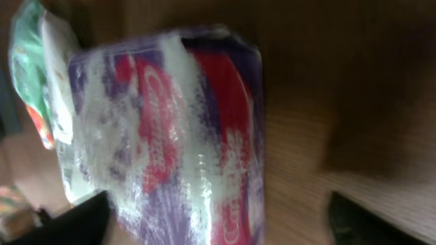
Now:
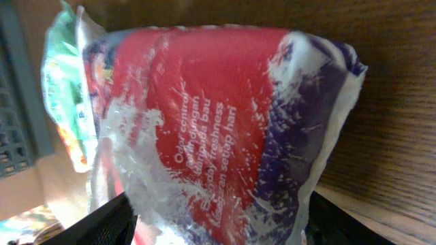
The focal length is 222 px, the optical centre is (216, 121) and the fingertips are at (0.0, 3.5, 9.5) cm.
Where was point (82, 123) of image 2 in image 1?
[48, 104]
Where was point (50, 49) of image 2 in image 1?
[17, 36]
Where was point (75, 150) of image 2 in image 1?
[43, 127]
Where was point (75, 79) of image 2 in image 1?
[40, 64]
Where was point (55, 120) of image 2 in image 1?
[23, 100]
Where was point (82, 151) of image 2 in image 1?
[49, 129]
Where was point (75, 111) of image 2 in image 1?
[41, 92]
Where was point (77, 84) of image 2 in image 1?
[43, 69]
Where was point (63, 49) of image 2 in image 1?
[29, 38]
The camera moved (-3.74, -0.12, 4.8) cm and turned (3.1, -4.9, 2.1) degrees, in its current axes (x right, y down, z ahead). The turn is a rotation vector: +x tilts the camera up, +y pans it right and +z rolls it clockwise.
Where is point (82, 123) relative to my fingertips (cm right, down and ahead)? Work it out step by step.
In image 1: (48, 104)
Lens distortion: small
With the camera's turn undone = (48, 104) rotated by (-3.1, 4.9, -2.1) degrees = (76, 122)
Parallax in x = 76 − 82 = -6 px, too small to triangulate
Depth by eye ≈ 23.5 cm
Right of the camera = (x − centre x) × depth ÷ focal length = (82 − 216) × 23.5 ÷ 222 = -14.2 cm
Down from the camera = (y − centre y) × depth ÷ focal length = (123 − 121) × 23.5 ÷ 222 = 0.2 cm
From the fingertips = (right, down, depth) − fingertips = (-14.2, 0.2, 23.5) − (0.0, 3.5, 9.5) = (-14.2, -3.3, 14.0) cm
Between the fingers? no
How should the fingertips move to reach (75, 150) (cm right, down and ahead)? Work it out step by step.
In image 1: (43, 127)
Lens distortion: small
With the camera's turn undone = (43, 127) rotated by (-3.1, 4.9, -2.1) degrees = (72, 144)
Parallax in y = 144 − 150 = -6 px, too small to triangulate
Depth by eye ≈ 28.9 cm
Right of the camera ≈ -18.5 cm
Down from the camera ≈ 3.7 cm
From the fingertips = (right, down, depth) − fingertips = (-18.5, 3.7, 28.9) − (0.0, 3.5, 9.5) = (-18.5, 0.2, 19.4) cm
Between the fingers? no
